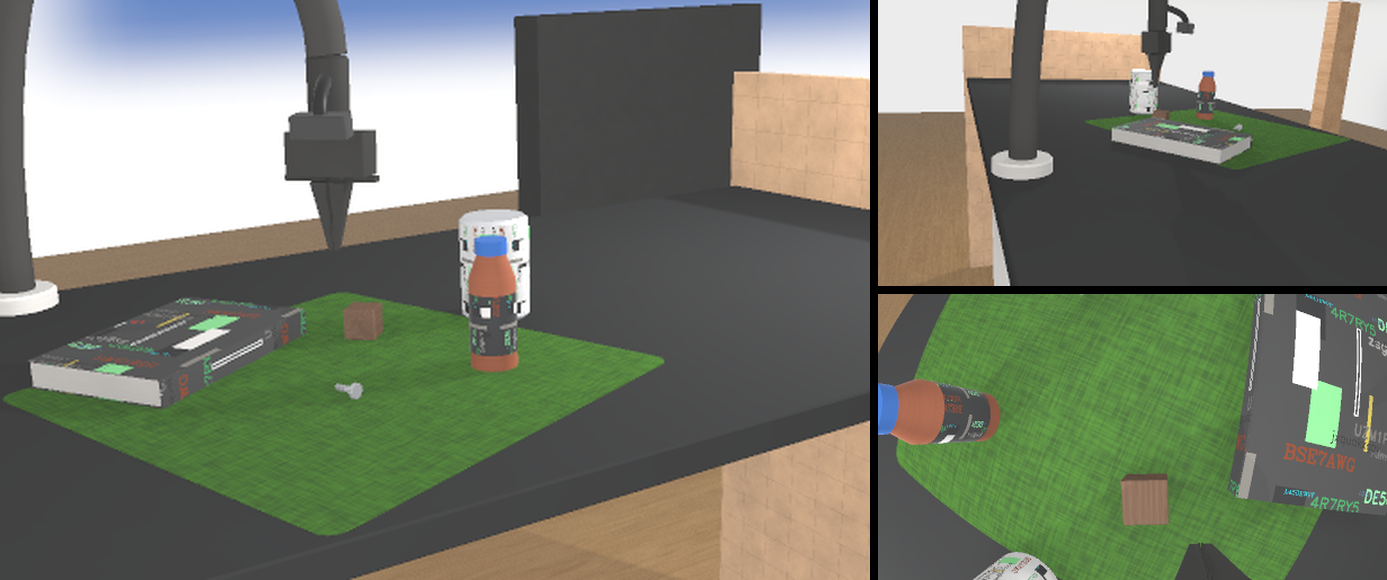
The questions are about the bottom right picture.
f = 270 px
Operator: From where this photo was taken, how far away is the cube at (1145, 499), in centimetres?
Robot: 17.7 centimetres.
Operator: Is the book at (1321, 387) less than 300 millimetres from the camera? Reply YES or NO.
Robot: YES.
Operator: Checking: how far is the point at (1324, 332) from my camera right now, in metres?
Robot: 0.165 metres.
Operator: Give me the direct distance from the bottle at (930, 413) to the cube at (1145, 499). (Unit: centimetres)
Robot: 15.6 centimetres.
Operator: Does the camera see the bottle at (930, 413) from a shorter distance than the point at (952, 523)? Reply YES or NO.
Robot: YES.
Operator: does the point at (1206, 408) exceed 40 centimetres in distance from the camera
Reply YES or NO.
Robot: NO.
